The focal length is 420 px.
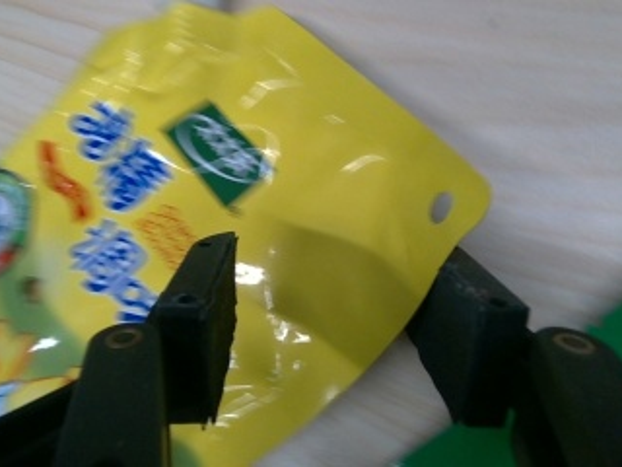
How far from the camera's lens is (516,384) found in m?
0.075

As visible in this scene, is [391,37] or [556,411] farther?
[391,37]

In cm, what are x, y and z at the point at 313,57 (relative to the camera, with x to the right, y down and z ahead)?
(0.1, -5.2, 12.5)

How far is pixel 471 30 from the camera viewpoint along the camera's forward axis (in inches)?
5.03

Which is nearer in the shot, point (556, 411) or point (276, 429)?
point (556, 411)

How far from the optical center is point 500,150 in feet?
0.393

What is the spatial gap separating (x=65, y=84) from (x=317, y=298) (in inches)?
5.50

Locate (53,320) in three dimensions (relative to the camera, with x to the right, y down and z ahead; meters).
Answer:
(-0.077, 0.026, 0.120)

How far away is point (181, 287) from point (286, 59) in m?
0.085

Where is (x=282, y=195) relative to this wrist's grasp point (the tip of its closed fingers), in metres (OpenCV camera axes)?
(-0.008, -0.017, 0.008)

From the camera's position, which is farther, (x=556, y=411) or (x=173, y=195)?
(x=173, y=195)

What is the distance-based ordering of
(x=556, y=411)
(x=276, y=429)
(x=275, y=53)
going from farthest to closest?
(x=275, y=53) > (x=276, y=429) > (x=556, y=411)

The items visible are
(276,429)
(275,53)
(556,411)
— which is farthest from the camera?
(275,53)

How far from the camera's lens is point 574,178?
114 mm

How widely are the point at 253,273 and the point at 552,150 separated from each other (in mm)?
85

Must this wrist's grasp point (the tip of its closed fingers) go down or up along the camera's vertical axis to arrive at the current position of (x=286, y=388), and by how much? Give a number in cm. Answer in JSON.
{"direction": "down", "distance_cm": 3.4}

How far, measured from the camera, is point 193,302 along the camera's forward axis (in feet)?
0.228

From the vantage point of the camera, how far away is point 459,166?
0.307 feet

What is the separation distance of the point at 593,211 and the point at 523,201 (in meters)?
0.016

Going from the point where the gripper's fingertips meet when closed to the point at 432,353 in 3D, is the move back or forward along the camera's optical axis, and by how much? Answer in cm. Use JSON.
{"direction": "back", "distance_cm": 2.5}

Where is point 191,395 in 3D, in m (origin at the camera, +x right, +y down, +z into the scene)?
(-0.020, 0.028, 0.071)

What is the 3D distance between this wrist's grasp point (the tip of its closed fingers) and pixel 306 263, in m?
0.003

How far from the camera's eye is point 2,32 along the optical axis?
0.594 ft

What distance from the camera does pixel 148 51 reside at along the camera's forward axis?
0.136m

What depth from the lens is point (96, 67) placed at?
0.144 meters

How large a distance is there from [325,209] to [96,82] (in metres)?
0.094

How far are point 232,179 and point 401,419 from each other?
0.265 ft
